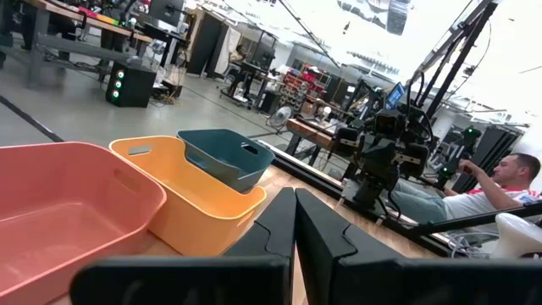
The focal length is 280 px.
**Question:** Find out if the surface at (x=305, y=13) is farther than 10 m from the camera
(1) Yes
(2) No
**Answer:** (2) No

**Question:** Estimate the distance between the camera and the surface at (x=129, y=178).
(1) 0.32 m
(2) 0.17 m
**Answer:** (1) 0.32 m

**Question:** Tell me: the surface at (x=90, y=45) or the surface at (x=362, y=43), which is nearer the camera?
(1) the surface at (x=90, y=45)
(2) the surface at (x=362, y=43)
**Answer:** (1) the surface at (x=90, y=45)

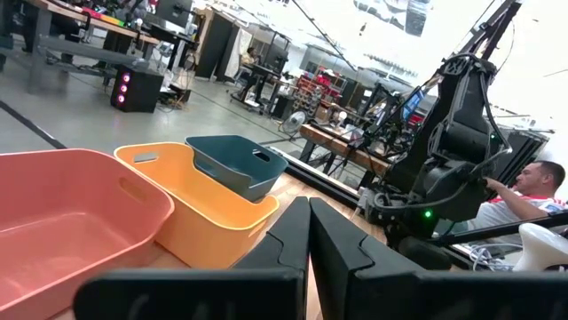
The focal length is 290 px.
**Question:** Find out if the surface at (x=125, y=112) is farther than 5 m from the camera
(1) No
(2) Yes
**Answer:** (1) No

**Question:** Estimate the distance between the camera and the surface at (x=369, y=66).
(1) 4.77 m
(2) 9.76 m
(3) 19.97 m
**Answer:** (1) 4.77 m

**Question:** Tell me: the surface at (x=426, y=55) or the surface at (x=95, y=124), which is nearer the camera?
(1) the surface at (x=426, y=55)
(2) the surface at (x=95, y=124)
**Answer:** (2) the surface at (x=95, y=124)

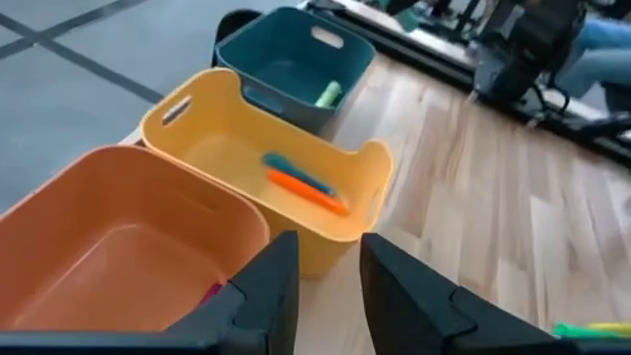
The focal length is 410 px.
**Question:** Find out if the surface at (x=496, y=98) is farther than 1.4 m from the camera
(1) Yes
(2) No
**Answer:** (2) No

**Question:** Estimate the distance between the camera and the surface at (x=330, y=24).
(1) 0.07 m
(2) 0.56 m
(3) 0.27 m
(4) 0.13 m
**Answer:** (2) 0.56 m

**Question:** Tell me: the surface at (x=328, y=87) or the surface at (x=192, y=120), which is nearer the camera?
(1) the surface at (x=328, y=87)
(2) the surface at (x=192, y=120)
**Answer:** (2) the surface at (x=192, y=120)

